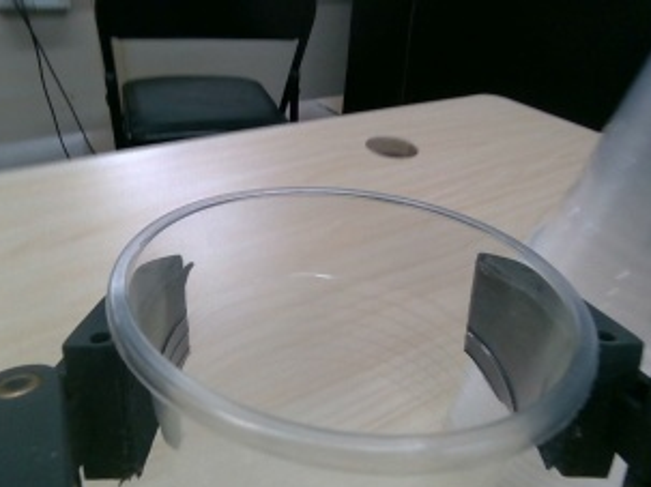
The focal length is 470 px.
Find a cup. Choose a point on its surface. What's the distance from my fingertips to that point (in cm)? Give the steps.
Where the fingertips would meet: at (323, 288), depth ≈ 11.4 cm
Cup: at (291, 310), depth ≈ 16.1 cm
Forward = object depth − fingertip depth = 16.1 − 11.4 = 4.7 cm
Right of the fingertips ≈ -0.7 cm
Down from the fingertips ≈ 1.1 cm
Distance = √(forward² + right² + down²) = √(4.7² + (-0.7)² + 1.1²) = 4.9 cm
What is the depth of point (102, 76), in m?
1.332
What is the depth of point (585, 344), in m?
0.072
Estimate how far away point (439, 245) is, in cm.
12.5
